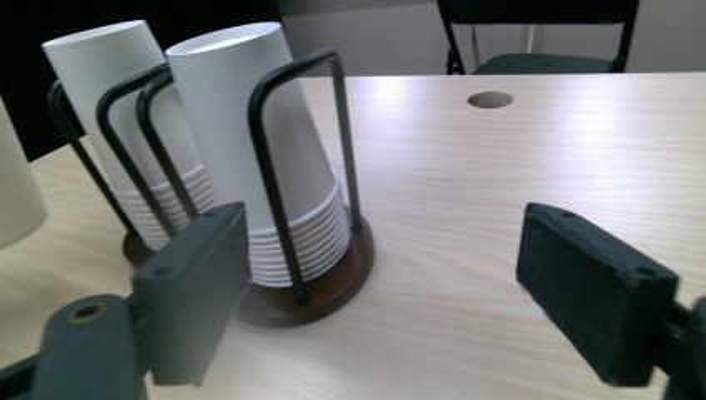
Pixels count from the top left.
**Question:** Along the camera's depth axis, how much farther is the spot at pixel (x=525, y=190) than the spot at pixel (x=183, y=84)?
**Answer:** The spot at pixel (x=525, y=190) is farther by 0.109 m.

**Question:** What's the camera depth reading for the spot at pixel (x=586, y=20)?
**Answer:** It's 0.775 m away.

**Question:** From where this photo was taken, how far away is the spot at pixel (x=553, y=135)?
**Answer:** The camera is 0.324 m from the spot at pixel (x=553, y=135).

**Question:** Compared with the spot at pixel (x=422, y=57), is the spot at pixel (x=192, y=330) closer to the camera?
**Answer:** Yes

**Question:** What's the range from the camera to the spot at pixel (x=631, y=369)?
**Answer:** Roughly 0.067 m from the viewpoint.

